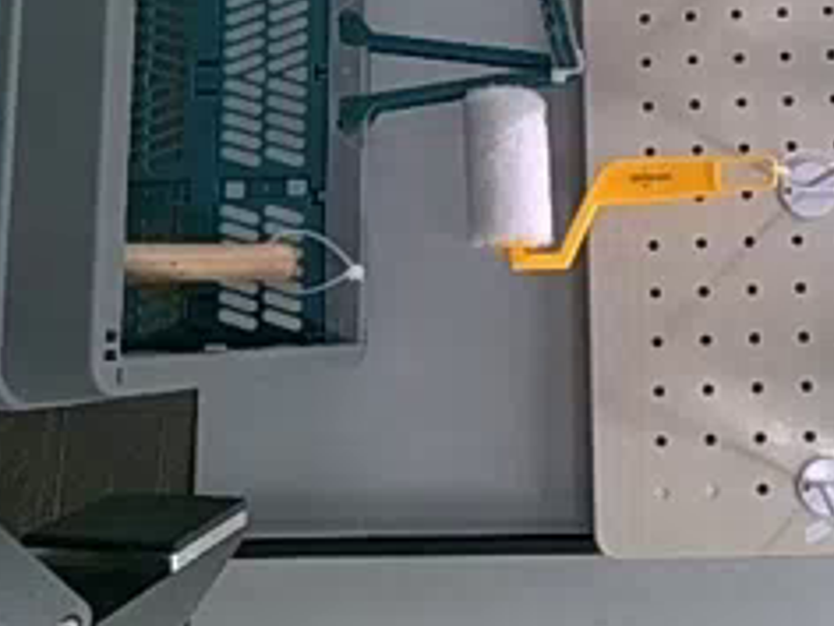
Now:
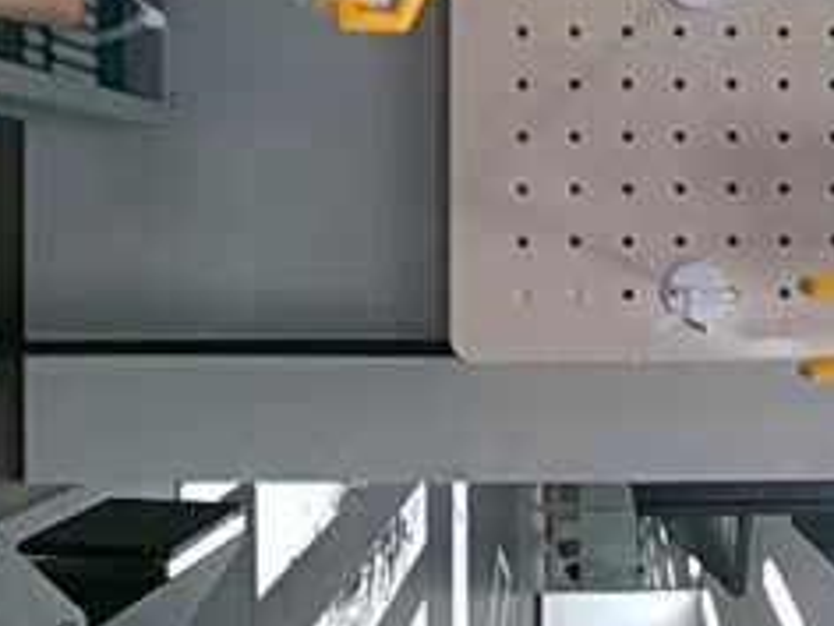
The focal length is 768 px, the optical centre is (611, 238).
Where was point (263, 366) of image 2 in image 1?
[417, 564]
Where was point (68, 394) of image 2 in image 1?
[235, 593]
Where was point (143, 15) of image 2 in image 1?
[346, 271]
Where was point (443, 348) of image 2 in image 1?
[588, 543]
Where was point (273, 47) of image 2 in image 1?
[422, 260]
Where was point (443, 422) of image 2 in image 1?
[586, 616]
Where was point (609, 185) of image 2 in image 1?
[740, 384]
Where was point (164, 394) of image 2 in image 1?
[323, 592]
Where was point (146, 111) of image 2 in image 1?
[345, 351]
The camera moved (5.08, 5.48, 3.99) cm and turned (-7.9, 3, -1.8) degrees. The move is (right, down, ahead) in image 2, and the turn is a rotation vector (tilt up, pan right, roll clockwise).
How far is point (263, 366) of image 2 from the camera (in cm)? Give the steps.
Match in image 1: (417, 564)
Lens distortion: small
Without the rotation = (417, 564) rotated by (7.9, -3, 1.8) degrees = (375, 442)
Parallax in x = 375 - 263 = 112 px
Pixels from centre = 375 - 611 = -236 px
Depth = (focal length × move right - pixels from centre × move ahead) / parallax = (768 × 5.08 - (-236) × 3.99) / 112 = (3901.44 - (-941.64)) / 112 = 4843.08 / 112 = 43.2 cm
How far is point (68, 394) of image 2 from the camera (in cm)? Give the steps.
Match in image 1: (235, 593)
Lens distortion: small
Without the rotation = (235, 593) rotated by (7.9, -3, 1.8) degrees = (196, 467)
Parallax in x = 196 - 68 = 128 px
Pixels from centre = 196 - 611 = -415 px
Depth = (focal length × move right - pixels from centre × move ahead) / parallax = (768 × 5.08 - (-415) × 3.99) / 128 = (3901.44 - (-1655.85)) / 128 = 5557.29 / 128 = 43.4 cm
